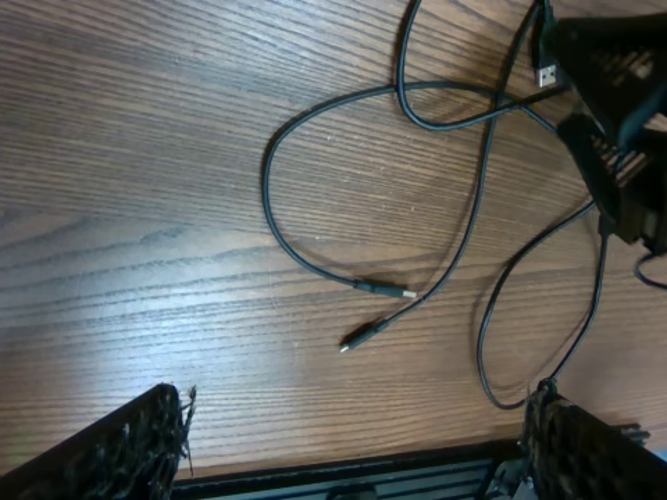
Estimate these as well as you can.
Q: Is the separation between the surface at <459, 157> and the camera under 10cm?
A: no
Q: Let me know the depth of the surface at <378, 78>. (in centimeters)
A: It's 26.4cm away.
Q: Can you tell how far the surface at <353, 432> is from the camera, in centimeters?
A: Roughly 38.6cm.
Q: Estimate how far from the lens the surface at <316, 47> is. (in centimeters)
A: Roughly 24.7cm.
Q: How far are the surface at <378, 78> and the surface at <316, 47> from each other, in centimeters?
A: That's roughly 4.1cm.
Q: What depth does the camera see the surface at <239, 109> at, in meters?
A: Approximately 0.248m.
